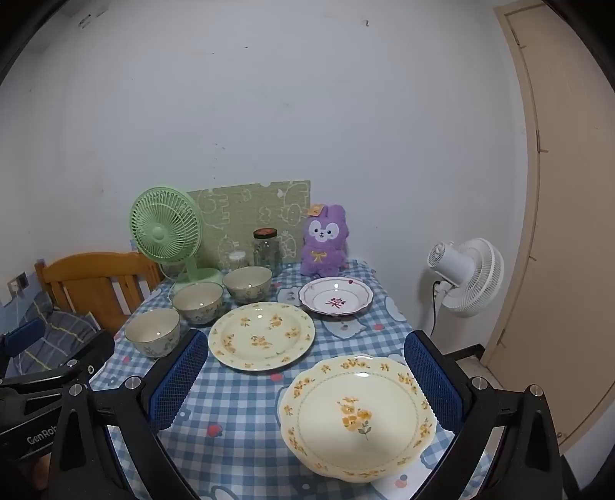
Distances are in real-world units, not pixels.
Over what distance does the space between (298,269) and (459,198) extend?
70.0cm

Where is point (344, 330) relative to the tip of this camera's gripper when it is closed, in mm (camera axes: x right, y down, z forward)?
(81, 102, 350)

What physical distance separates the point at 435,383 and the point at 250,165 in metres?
0.738

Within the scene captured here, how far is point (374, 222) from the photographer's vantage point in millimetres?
790

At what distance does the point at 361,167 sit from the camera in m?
0.713

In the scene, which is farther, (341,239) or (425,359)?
(341,239)

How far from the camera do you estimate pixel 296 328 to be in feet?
1.523

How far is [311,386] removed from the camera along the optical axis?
32.2cm

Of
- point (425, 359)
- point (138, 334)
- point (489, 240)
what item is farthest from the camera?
point (489, 240)

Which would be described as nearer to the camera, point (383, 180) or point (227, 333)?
point (227, 333)

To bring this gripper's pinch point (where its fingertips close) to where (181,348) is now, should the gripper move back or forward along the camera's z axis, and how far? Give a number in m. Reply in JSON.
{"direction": "back", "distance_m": 0.044}

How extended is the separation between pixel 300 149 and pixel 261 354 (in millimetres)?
589

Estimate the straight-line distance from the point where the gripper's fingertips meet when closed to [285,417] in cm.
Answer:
22.0

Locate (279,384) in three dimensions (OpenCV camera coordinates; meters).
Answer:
(-0.043, 0.198, 0.356)

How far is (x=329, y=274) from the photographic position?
2.295 feet

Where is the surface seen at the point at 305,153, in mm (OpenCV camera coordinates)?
(0, -346, 683)

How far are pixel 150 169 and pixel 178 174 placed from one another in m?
0.117

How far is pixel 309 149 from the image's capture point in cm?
67.8

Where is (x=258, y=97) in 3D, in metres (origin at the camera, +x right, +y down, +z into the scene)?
(-0.144, -0.519, 0.592)

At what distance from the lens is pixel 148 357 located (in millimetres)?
395

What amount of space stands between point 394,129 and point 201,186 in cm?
67.2

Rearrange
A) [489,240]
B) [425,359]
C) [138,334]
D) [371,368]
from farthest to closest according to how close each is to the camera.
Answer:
1. [489,240]
2. [138,334]
3. [371,368]
4. [425,359]

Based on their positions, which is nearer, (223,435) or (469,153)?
(223,435)

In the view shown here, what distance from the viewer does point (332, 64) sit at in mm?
559

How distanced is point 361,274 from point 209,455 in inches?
24.39

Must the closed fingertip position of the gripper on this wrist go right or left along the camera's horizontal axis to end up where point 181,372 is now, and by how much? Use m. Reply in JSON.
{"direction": "left", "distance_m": 0.050}

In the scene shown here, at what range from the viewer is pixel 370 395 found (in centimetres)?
31.0
